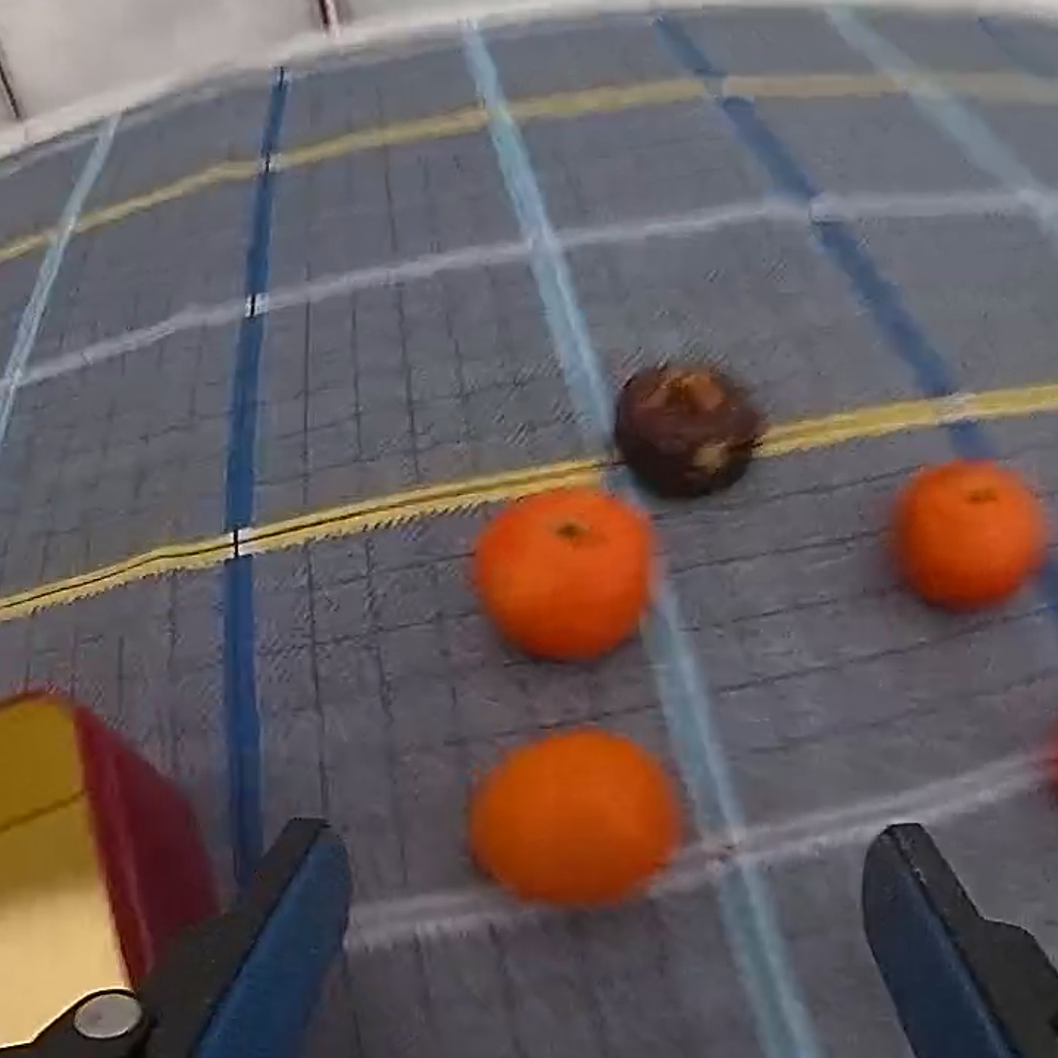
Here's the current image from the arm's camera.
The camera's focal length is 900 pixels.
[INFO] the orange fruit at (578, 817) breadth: 4.0 centimetres.
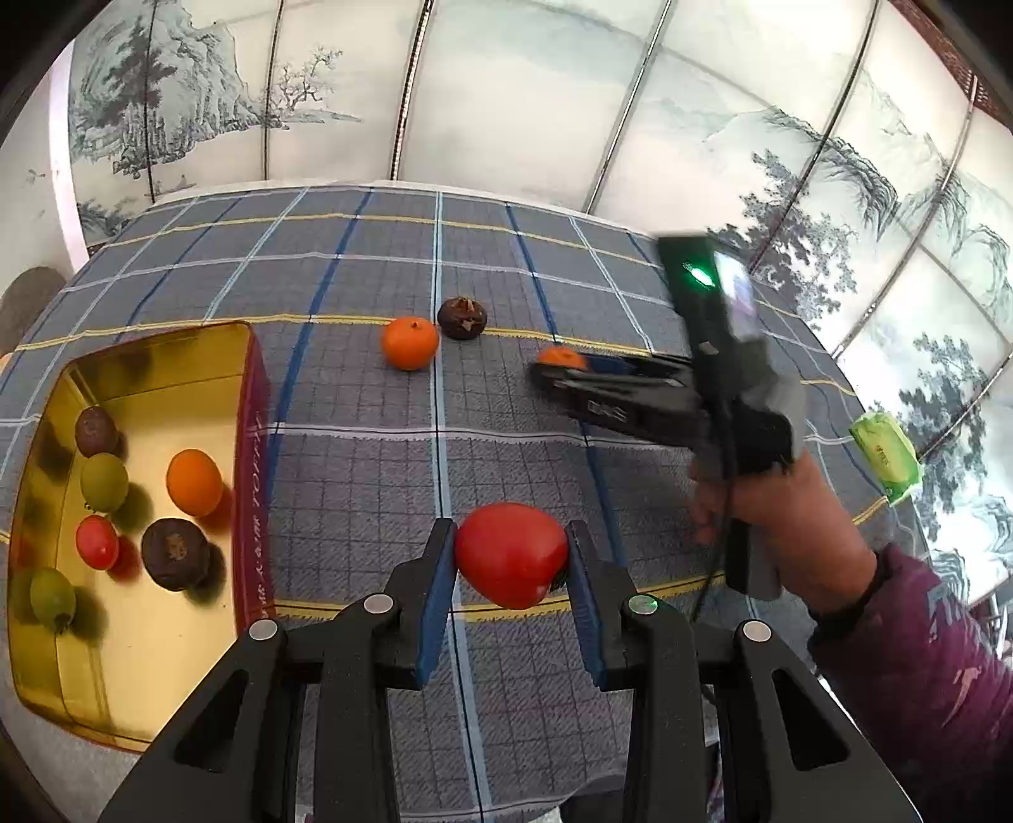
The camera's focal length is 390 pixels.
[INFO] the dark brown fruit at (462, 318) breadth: 3.9 centimetres.
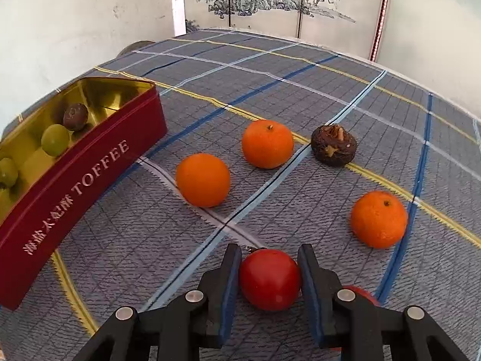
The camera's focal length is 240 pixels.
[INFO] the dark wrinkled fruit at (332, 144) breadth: 3.7 centimetres.
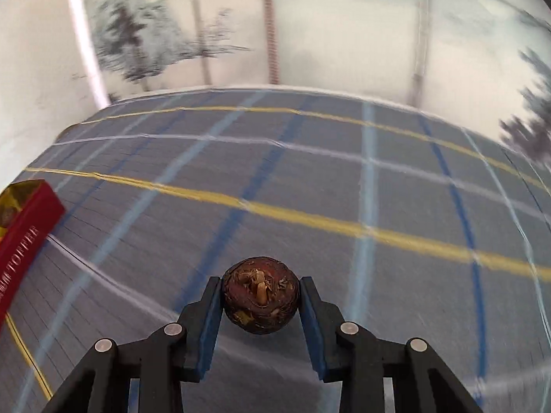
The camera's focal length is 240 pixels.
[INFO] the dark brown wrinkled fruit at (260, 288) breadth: 3.5 centimetres.
